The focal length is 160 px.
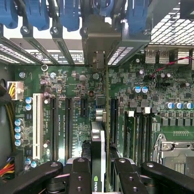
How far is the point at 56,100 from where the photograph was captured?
213mm

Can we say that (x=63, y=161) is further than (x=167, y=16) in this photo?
Yes

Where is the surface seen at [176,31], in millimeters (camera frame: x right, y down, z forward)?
(72, -59, 147)

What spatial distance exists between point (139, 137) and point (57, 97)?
4.92 inches

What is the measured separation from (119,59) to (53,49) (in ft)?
0.234

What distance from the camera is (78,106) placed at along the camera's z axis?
0.218m

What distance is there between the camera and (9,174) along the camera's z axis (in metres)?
0.185

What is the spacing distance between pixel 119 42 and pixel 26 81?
15.0 centimetres

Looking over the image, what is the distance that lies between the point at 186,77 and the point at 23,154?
0.249 metres

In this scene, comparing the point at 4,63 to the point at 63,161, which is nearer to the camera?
the point at 4,63

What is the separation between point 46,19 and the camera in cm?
9.8

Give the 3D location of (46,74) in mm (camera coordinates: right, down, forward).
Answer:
(-68, -30, 214)

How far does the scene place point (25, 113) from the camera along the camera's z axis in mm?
209

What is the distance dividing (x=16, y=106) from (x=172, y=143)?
0.220 metres

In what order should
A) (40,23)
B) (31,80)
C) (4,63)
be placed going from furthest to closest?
(31,80)
(4,63)
(40,23)

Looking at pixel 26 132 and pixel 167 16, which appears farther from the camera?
pixel 26 132

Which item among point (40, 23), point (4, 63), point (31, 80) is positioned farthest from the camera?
point (31, 80)

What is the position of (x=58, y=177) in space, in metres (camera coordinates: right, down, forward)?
(-0.022, 0.045, 0.087)

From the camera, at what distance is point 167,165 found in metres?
0.223

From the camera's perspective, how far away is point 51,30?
0.106 metres

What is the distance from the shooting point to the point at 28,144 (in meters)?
0.213

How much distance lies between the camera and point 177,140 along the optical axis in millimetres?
225

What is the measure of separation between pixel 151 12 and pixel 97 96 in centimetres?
11.4
